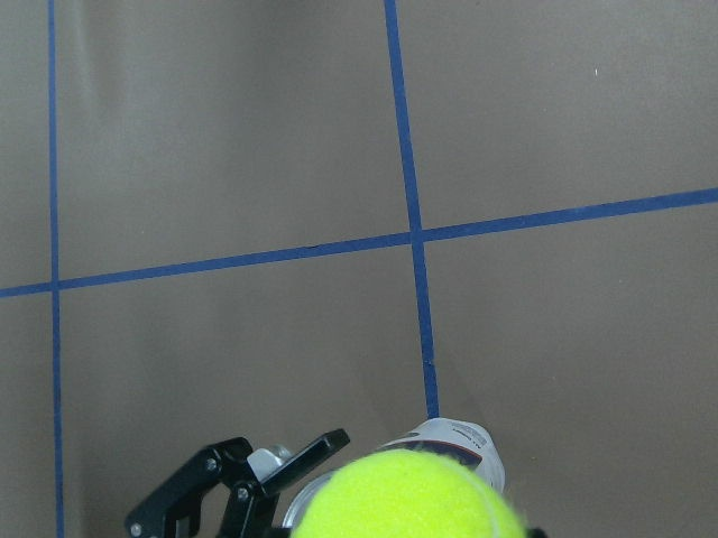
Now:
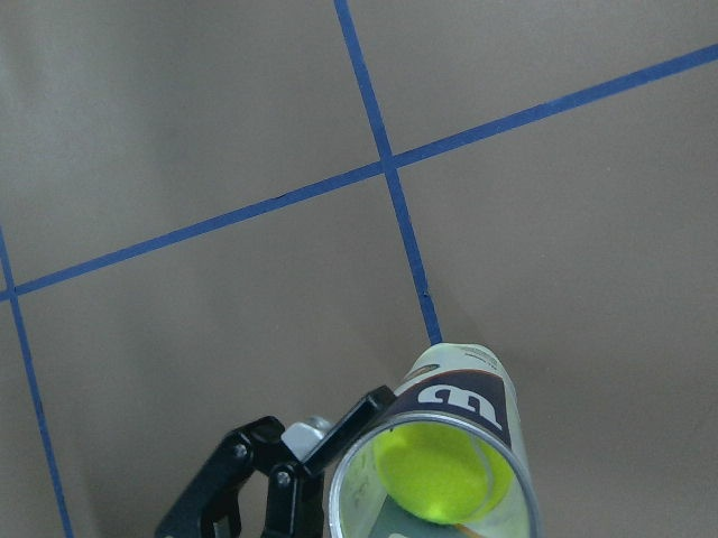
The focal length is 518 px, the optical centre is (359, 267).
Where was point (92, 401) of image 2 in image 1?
[106, 401]
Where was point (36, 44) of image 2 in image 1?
[122, 69]
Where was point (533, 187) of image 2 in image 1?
[546, 284]
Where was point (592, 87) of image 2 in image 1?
[616, 203]
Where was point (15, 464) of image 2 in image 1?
[24, 444]
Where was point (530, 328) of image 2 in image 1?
[522, 416]
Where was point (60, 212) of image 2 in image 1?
[112, 222]
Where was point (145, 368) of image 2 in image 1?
[160, 379]
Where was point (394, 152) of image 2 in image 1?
[423, 227]
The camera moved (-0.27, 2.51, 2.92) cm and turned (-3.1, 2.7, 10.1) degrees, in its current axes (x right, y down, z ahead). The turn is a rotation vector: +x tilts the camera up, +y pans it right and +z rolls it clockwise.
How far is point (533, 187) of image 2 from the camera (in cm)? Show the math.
In image 1: (546, 284)
Lens distortion: small
With the camera's turn undone = (546, 284) rotated by (3.1, -2.7, -10.1) degrees = (517, 226)
Shift in y = 226 - 187 = 39 px
Pixels from centre = 226 - 267 = -41 px
Depth = (focal length * move down - pixels from centre * move ahead) / shift = (518 * 2.51 - (-41) * 2.92) / 39 = (1300.18 - (-119.72)) / 39 = 1419.9 / 39 = 36.4 cm
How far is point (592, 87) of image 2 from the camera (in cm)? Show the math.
In image 1: (616, 203)
Lens distortion: small
With the camera's turn undone = (616, 203) rotated by (3.1, -2.7, -10.1) degrees = (572, 134)
Shift in y = 134 - 87 = 47 px
Pixels from centre = 134 - 267 = -133 px
Depth = (focal length * move down - pixels from centre * move ahead) / shift = (518 * 2.51 - (-133) * 2.92) / 47 = (1300.18 - (-388.36)) / 47 = 1688.54 / 47 = 35.9 cm
